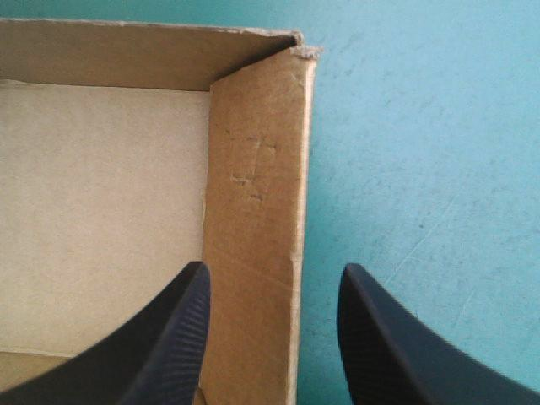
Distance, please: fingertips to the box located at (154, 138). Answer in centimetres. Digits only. 15.6
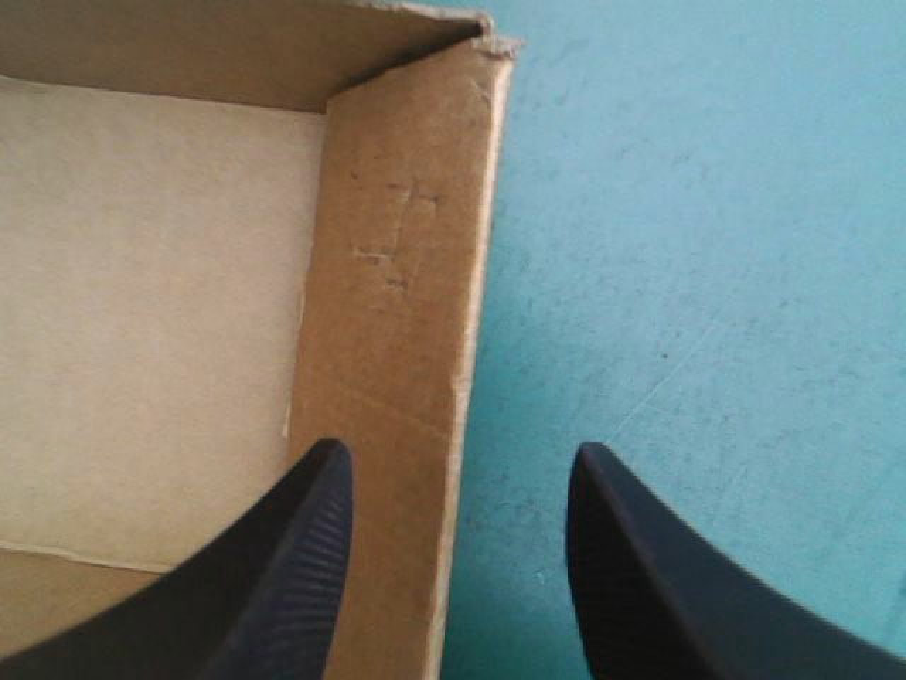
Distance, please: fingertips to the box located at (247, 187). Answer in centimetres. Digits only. 16.5
